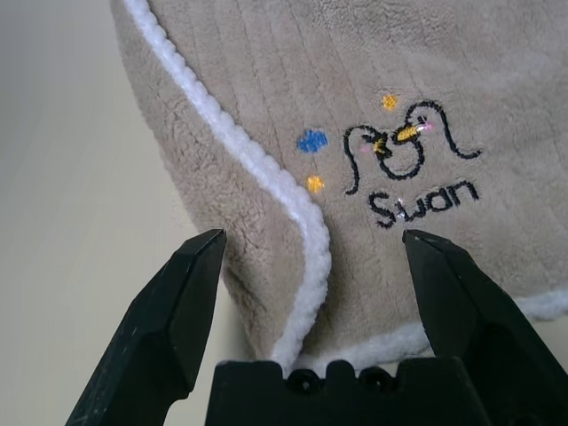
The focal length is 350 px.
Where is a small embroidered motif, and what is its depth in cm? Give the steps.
Pixel: (312, 141)
Endpoints: (298, 141), (327, 141)
Span in the image = 327 - 298 = 29 px
Real span: about 1.1 cm
Depth = focal length * real span / span in the image = 350 * 1.1 / 29 = 13.3 cm
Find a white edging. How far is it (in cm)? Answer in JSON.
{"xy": [272, 179], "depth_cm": 13.3}
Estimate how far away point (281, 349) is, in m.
0.123
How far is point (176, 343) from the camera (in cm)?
7.9
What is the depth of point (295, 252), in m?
0.126
